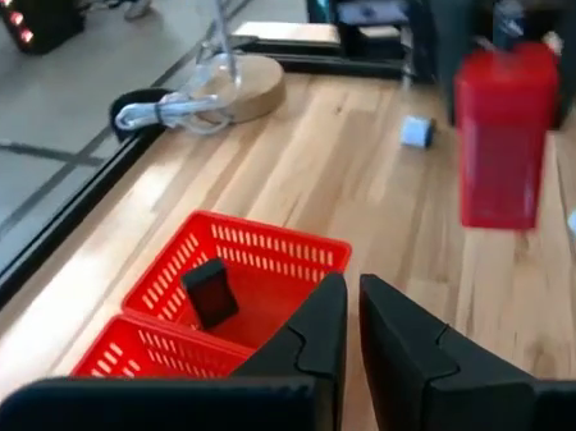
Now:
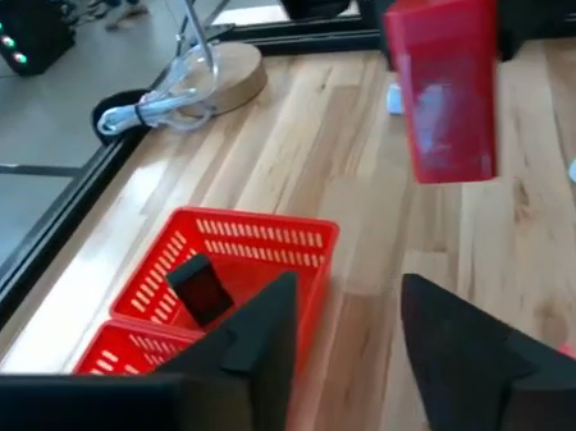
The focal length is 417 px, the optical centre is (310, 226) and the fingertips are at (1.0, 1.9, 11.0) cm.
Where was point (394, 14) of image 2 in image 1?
[466, 84]
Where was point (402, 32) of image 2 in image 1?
[473, 102]
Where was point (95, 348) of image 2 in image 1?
[103, 340]
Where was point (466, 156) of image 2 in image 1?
[511, 210]
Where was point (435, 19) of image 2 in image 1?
[504, 96]
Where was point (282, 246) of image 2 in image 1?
[292, 260]
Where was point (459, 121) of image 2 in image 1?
[511, 177]
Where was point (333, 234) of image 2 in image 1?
[346, 255]
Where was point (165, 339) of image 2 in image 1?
[172, 337]
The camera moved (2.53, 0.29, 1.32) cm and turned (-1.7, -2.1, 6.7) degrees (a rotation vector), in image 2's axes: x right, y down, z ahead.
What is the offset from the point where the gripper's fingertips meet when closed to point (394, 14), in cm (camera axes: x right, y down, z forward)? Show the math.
In image 1: (466, 84)
Lens distortion: small
Without the rotation = (466, 84) rotated by (1.7, 2.1, -6.7) degrees = (467, 49)
Shift in x = 467 - 394 = 73 px
Pixels from centre = 467 - 310 = 157 px
Depth = (focal length * move right - pixels from centre * move ahead) / shift = (417 * 2.53 - 157 * 1.32) / 73 = (1055.01 - 207.24) / 73 = 847.77 / 73 = 11.6 cm
Right of the camera = (x - centre x) * depth / focal length = (394 - 310) * 11.6 / 417 = 2.3 cm
Down from the camera = (y - centre y) * depth / focal length = (14 - 226) * 11.6 / 417 = -5.9 cm
From the fingertips = (right, down, depth) - fingertips = (2.3, -5.9, 11.6) - (1.0, 1.9, 11.0) = (1.3, -7.8, 0.6) cm
If I closed now, would that point be between the fingertips? no
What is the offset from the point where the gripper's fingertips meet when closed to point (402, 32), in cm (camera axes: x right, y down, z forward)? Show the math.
In image 1: (473, 102)
Lens distortion: small
Without the rotation = (473, 102) rotated by (1.7, 2.1, -6.7) degrees = (476, 67)
Shift in x = 476 - 402 = 74 px
Pixels from centre = 476 - 310 = 166 px
Depth = (focal length * move right - pixels from centre * move ahead) / shift = (417 * 2.53 - 166 * 1.32) / 74 = (1055.01 - 219.12) / 74 = 835.89 / 74 = 11.3 cm
Right of the camera = (x - centre x) * depth / focal length = (402 - 310) * 11.3 / 417 = 2.5 cm
Down from the camera = (y - centre y) * depth / focal length = (32 - 226) * 11.3 / 417 = -5.3 cm
From the fingertips = (right, down, depth) - fingertips = (2.5, -5.3, 11.3) - (1.0, 1.9, 11.0) = (1.5, -7.2, 0.3) cm
If I closed now, would that point be between the fingertips? no
